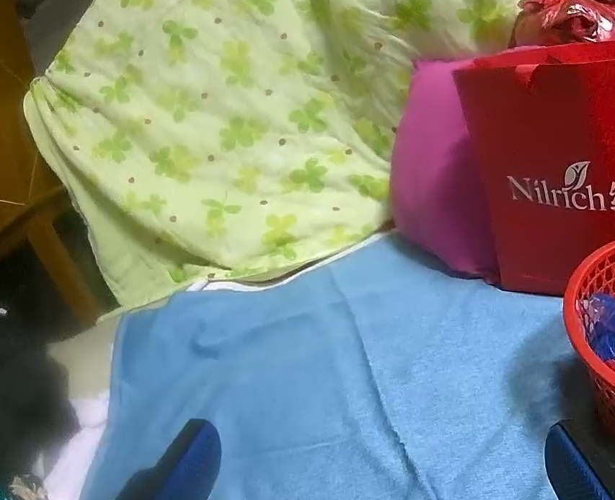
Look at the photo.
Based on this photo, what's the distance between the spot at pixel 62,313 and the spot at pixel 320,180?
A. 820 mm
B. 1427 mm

A

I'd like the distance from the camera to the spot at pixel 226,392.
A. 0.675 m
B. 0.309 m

A

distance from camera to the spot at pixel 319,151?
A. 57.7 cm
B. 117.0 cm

B

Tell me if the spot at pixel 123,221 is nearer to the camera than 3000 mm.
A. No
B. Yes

B

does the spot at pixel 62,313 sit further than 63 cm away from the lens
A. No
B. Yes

B

